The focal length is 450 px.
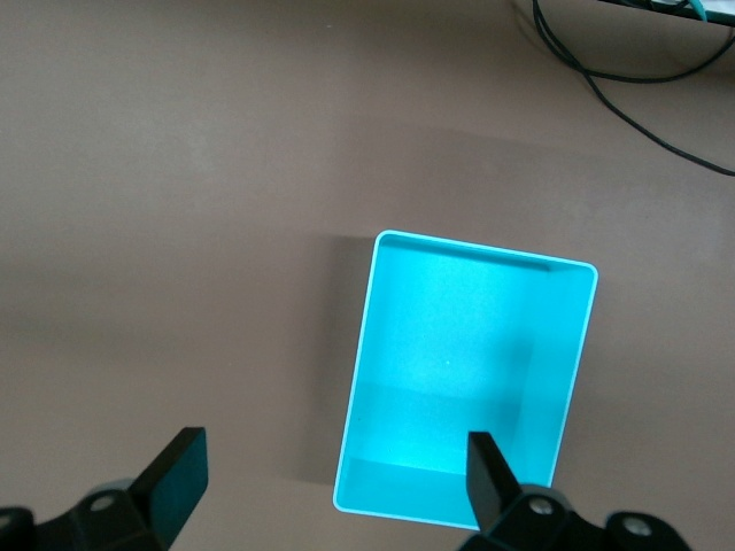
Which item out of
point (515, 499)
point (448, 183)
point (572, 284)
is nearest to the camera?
point (515, 499)

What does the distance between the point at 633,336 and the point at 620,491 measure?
0.717 feet

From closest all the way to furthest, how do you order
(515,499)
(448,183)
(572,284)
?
(515,499)
(572,284)
(448,183)

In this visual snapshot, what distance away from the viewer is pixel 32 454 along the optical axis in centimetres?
58.7

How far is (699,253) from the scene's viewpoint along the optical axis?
22.61 inches

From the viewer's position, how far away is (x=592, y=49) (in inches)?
21.42

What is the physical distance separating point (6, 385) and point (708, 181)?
947 millimetres

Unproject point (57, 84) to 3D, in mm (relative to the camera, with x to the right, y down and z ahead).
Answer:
(-381, -236, 538)

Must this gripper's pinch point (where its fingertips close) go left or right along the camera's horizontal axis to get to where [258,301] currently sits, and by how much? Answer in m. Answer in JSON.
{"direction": "left", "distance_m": 0.132}

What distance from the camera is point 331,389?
0.585 meters

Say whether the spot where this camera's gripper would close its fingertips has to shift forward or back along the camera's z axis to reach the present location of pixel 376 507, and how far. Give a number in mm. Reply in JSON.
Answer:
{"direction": "forward", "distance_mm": 330}

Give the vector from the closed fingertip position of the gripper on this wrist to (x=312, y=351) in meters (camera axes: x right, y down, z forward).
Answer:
(-0.064, 0.037, 0.415)

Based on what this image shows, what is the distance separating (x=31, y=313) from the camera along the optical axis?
22.32 inches

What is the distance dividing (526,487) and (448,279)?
0.276m

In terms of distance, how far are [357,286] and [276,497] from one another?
12.21 inches

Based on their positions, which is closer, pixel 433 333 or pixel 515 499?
pixel 515 499

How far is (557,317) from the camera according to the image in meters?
0.544

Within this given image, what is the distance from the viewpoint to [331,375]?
0.583 meters

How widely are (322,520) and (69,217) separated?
20.37 inches

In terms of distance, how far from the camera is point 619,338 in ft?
1.917

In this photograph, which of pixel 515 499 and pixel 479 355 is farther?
pixel 479 355

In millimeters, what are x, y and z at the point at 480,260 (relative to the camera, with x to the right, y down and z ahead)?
(141, -22, 570)

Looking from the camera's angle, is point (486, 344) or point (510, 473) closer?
point (510, 473)

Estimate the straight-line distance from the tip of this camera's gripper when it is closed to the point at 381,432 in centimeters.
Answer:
45.5

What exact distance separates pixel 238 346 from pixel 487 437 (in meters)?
0.484

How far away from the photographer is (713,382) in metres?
0.593

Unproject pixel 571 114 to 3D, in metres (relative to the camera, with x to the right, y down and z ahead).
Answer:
(0.252, -0.204, 0.553)
